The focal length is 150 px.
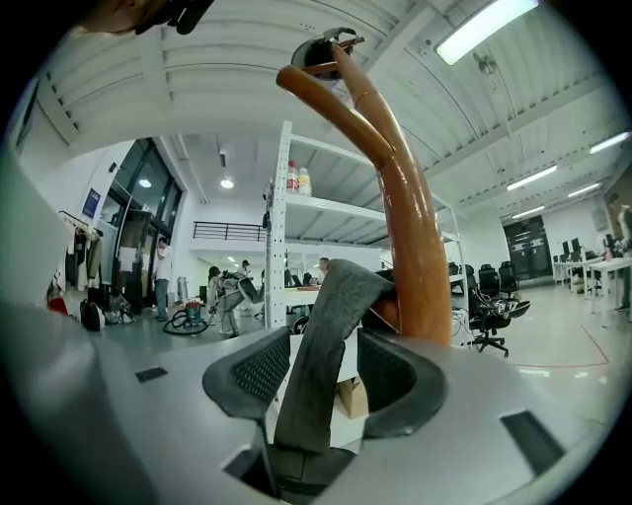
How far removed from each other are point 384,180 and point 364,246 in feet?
4.806

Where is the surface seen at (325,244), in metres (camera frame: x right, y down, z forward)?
(0.050, -0.099, 1.318)

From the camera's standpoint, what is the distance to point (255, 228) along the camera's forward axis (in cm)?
585.1

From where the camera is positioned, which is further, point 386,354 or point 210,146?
point 210,146

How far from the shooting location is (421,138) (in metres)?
1.534

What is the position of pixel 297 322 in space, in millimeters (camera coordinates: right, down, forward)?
(-232, 702, 1476)

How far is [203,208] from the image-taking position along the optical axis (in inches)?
200.30

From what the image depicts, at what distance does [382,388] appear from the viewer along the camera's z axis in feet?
0.226

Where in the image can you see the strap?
(321, 355)

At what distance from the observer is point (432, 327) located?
0.076 metres

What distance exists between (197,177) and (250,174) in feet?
6.602

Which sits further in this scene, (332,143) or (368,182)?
(332,143)

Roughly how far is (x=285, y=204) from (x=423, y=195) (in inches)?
23.86

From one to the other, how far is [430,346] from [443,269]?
0.138ft

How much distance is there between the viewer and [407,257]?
75 millimetres

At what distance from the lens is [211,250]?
16.690ft

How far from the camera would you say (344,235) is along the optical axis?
1.186 metres

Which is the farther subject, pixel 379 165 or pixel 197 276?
pixel 197 276
